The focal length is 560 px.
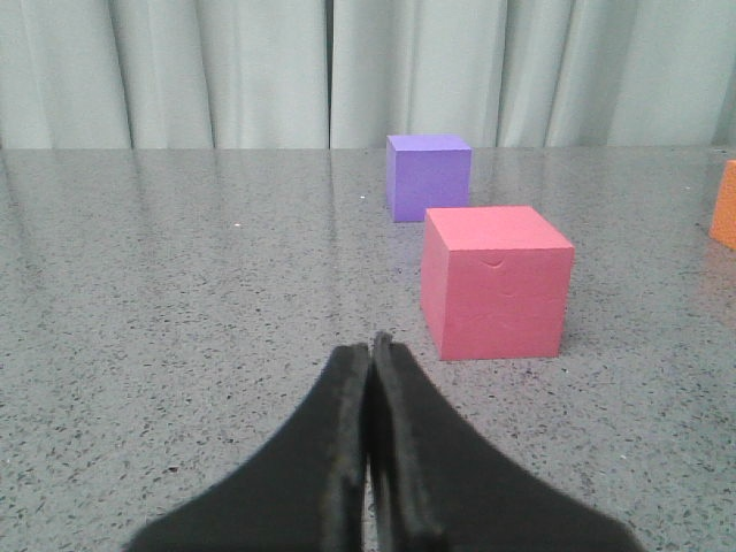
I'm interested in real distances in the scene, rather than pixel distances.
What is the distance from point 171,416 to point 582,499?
0.165m

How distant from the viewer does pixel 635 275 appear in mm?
375

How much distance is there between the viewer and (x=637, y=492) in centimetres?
20.5

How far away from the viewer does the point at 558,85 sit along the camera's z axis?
0.714 m

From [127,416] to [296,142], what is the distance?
51.4 centimetres

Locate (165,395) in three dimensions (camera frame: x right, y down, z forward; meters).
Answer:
(-0.092, 0.065, 0.255)

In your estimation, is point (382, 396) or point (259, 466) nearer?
point (259, 466)

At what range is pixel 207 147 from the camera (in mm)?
711

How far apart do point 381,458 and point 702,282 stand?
34.1cm

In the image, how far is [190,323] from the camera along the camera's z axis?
31.3cm

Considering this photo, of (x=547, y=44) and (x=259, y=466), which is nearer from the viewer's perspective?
(x=259, y=466)

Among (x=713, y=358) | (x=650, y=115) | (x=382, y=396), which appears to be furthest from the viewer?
(x=650, y=115)

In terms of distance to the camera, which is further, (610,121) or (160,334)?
(610,121)

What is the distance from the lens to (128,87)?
2.228 feet

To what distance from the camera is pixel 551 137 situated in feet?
2.417

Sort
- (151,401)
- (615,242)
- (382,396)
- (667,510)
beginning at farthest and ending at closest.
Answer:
(615,242)
(151,401)
(667,510)
(382,396)

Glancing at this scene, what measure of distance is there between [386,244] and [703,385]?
8.73 inches

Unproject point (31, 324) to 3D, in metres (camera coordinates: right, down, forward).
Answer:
(-0.185, 0.041, 0.312)

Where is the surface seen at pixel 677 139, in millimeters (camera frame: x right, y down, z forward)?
(407, -146, 749)

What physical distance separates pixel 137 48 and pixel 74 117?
113mm

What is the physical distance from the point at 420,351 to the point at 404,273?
93 millimetres

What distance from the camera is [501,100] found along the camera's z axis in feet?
2.373

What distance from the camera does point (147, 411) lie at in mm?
245
